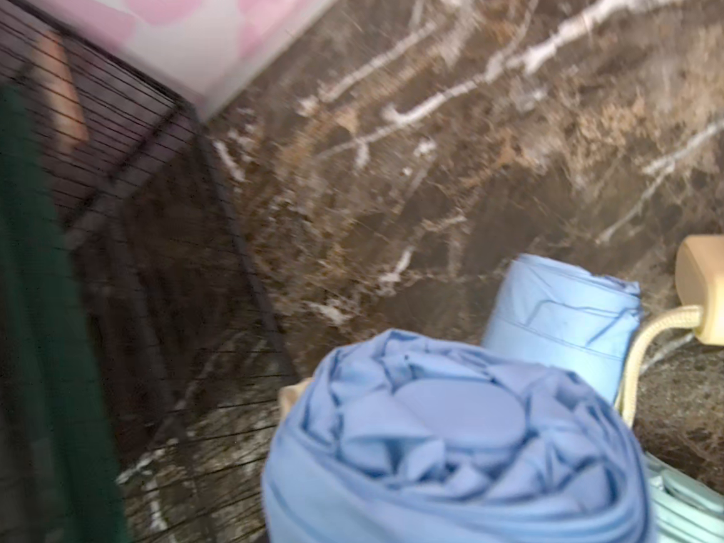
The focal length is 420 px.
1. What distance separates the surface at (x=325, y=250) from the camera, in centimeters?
27.4 cm
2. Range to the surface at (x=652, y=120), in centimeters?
18.7 cm
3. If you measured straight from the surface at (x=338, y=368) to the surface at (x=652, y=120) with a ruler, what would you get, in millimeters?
200 mm
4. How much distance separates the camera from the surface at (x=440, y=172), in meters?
0.240 m
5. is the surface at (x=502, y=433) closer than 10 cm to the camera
yes
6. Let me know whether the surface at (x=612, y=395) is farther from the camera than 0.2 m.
no
